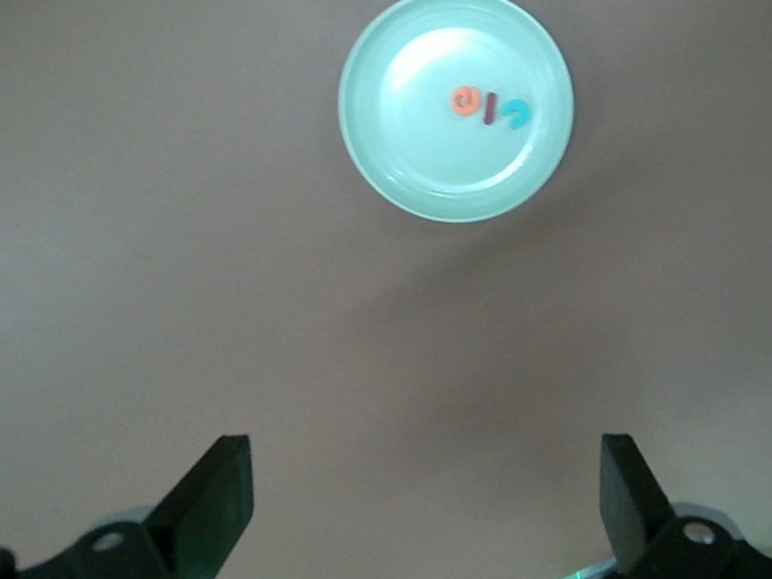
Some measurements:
1. Relative move from jaws to the green plate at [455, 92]? I need it in cm. Roughly is fine.
0 centimetres right, 15 centimetres up and 37 centimetres forward
